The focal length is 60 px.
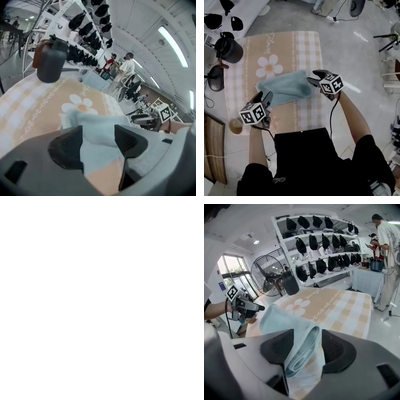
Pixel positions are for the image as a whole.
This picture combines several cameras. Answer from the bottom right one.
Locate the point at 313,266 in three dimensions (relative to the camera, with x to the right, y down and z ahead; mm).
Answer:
(185, -583, 841)

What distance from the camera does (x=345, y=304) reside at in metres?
0.222

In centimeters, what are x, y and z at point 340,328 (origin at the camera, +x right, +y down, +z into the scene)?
(12.6, 8.9, 15.7)

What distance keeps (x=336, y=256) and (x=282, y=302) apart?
50.17 inches

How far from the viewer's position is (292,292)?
544 mm

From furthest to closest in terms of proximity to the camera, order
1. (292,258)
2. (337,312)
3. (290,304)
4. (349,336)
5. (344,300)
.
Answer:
(292,258) > (290,304) > (344,300) > (337,312) > (349,336)

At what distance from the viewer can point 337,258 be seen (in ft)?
2.717

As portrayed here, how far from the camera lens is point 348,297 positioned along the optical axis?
0.242m

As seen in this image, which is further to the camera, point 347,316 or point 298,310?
point 298,310

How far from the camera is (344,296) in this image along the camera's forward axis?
0.861ft

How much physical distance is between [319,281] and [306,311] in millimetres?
892

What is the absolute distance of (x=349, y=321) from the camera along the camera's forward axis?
0.520 feet

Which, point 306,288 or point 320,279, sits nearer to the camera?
point 306,288

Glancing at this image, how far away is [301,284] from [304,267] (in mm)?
312

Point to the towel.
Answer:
(301, 351)

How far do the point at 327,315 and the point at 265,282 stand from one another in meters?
1.208

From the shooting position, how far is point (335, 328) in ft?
0.544

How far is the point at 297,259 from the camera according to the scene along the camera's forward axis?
0.807 metres
